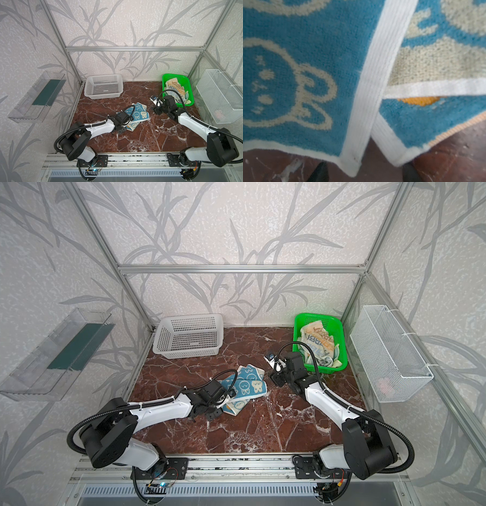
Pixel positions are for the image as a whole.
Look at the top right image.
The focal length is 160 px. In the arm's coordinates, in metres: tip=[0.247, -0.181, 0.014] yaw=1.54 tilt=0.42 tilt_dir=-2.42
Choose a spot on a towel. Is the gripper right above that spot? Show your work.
Towel: pixel (262, 37)
Spot straight below the gripper: (368, 162)
Error right in the image ~ -0.047 m
Error up in the image ~ 0.073 m
Image right, in the arm's axes = (cos(yaw), sin(yaw)) = (cos(1.54), sin(1.54)) = (0.031, 1.000)
Image up, in the arm's axes = (-sin(yaw), cos(yaw)) = (-1.000, 0.031)
Move = error right * image right + error up * image up = -0.047 * (0.031, 1.000) + 0.073 * (-1.000, 0.031) = (-0.074, -0.045) m
Goal = tip + move = (0.247, -0.181) + (-0.074, -0.045) = (0.173, -0.226) m
Distance to move = sqrt((-0.074)**2 + (-0.045)**2) = 0.087 m
Lined up (within 0.02 m)? 0.087 >= 0.02, so no
